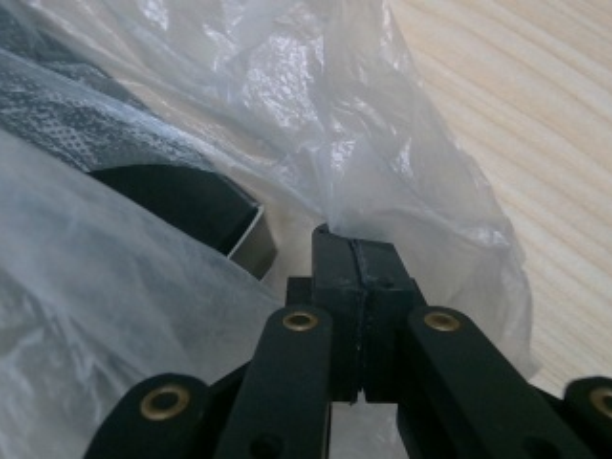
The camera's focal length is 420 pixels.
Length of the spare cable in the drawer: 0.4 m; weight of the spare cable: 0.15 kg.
the bag located at x=402, y=144 further than 6 cm from cam
Yes.

What distance is the point at x=517, y=207 from the camera at? Tell me briefly.
I'd estimate 14.2 cm.

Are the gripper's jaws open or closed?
The gripper's jaws are closed.

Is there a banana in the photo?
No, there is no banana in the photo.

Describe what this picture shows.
A black gripper is pinching a clear plastic bag on a pale wood-grain surface, with a dark object with a silvery edge partly covered by the plastic.

Estimate the camera's range to the point at x=415, y=146. Tell me briefly.
Approximately 13.0 cm.

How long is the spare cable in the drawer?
The spare cable in the drawer is 0.4 m long.

